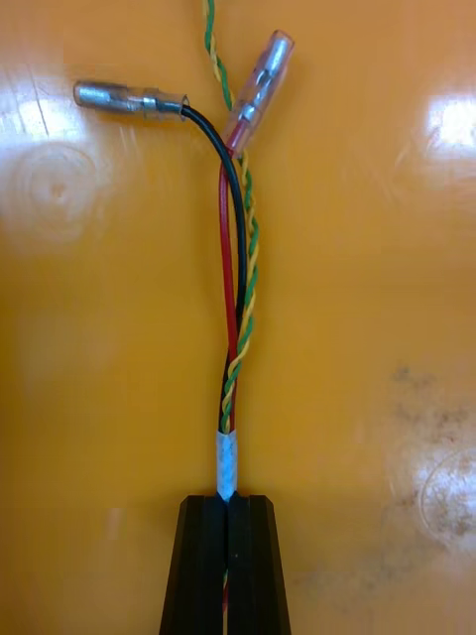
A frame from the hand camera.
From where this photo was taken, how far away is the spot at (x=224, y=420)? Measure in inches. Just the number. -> 3.7
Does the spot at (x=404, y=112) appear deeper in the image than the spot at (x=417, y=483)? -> No
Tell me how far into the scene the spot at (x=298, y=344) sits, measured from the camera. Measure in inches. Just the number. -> 3.7
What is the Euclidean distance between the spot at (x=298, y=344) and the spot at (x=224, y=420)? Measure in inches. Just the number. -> 1.0
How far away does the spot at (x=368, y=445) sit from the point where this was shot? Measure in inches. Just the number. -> 3.9
